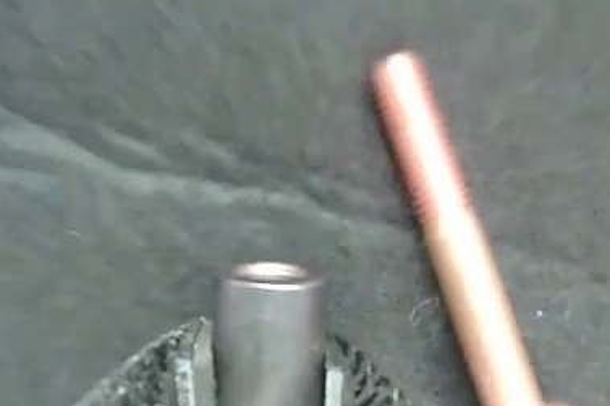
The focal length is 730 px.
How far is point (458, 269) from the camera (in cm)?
12.4
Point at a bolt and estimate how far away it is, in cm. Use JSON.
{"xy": [465, 280], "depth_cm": 12.4}
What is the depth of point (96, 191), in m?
0.138
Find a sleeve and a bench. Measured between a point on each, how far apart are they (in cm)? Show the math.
Sleeve: pixel (269, 382), depth ≈ 11.7 cm
Bench: pixel (10, 52), depth ≈ 13.5 cm
Difference in the image plane ≈ 7.5 cm
Depth difference = 13.5 - 11.7 = 1.8 cm
Distance = √(difference in the image plane² + depth difference²) = √(7.5² + 1.8²) = 7.7 cm
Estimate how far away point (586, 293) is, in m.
0.128
